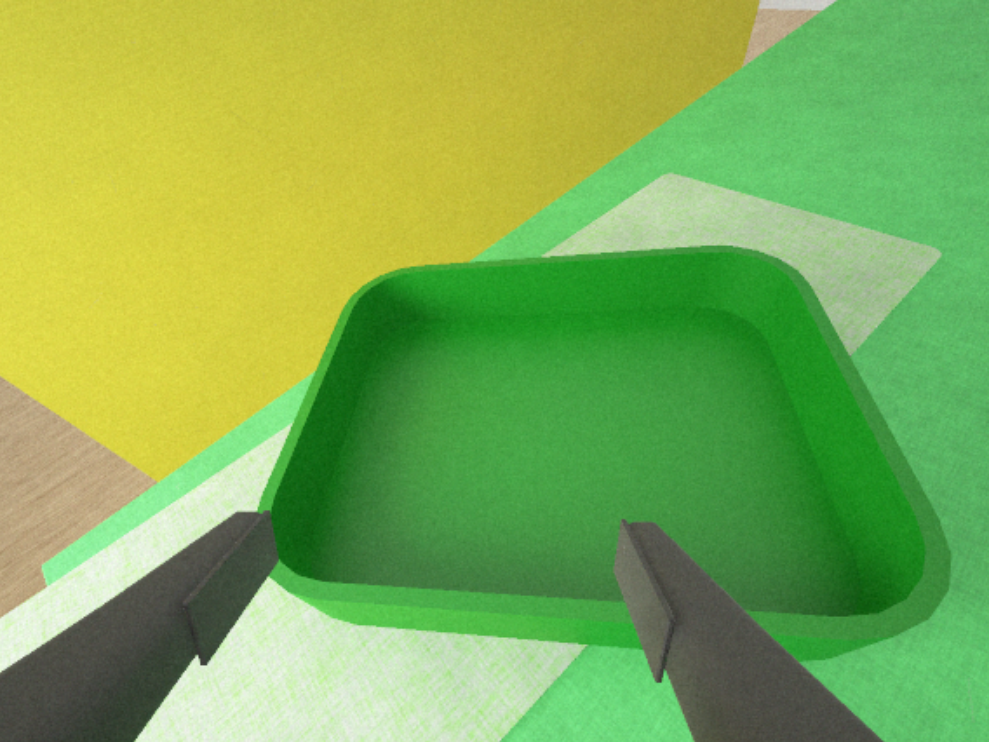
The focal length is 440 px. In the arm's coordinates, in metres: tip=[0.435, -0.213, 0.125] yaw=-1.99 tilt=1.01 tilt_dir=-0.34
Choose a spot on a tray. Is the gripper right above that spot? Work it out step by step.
Tray: pixel (592, 431)
Going straight down, the gripper lands at: (503, 649)
Error right in the image ~ 0.056 m
Error up in the image ~ 0.120 m
Image right, in the arm's axes = (cos(yaw), sin(yaw)) = (cos(-1.99), sin(-1.99)) = (-0.407, -0.913)
Image up, in the arm's axes = (-sin(yaw), cos(yaw)) = (0.913, -0.407)
Move = error right * image right + error up * image up = 0.056 * (-0.407, -0.913) + 0.120 * (0.913, -0.407) = (0.087, -0.100) m
Goal = tip + move = (0.435, -0.213) + (0.087, -0.100) = (0.522, -0.313) m
Length of the move = sqrt(0.087**2 + (-0.100)**2) = 0.133 m
Lined up (within 0.02 m)? 0.133 >= 0.02, so no
